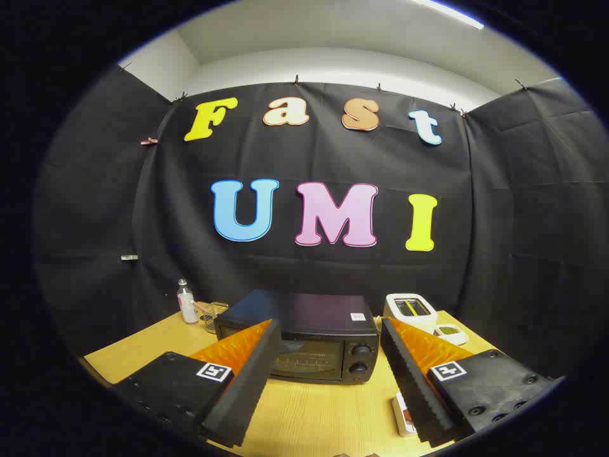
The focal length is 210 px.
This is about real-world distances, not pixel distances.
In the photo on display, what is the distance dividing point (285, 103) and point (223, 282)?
1097 millimetres

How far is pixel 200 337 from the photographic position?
1.788ft

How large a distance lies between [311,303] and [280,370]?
0.211 m

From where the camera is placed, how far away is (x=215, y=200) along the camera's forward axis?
36.48 inches

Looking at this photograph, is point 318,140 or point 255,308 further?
point 318,140

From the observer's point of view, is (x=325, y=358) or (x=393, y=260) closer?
(x=325, y=358)

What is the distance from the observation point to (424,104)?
0.933 m

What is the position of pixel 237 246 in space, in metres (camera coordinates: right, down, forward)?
(-0.311, 0.092, 0.925)

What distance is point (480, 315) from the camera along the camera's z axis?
74.0 cm

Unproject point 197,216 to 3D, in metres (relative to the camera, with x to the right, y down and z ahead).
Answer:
(-0.525, -0.070, 0.921)

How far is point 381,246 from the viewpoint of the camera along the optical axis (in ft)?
2.992

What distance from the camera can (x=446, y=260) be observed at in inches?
35.38

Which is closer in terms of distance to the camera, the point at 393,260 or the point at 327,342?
the point at 327,342

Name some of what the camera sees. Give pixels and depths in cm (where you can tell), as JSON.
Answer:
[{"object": "white boxy appliance", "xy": [410, 308], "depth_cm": 48.0}, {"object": "toaster oven", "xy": [307, 336], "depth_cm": 33.3}, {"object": "small clear glass container", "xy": [212, 315]}]

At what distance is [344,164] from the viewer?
0.924 m

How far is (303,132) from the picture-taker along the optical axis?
3.046 ft

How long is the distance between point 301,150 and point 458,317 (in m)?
1.379

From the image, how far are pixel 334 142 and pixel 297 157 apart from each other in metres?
0.201
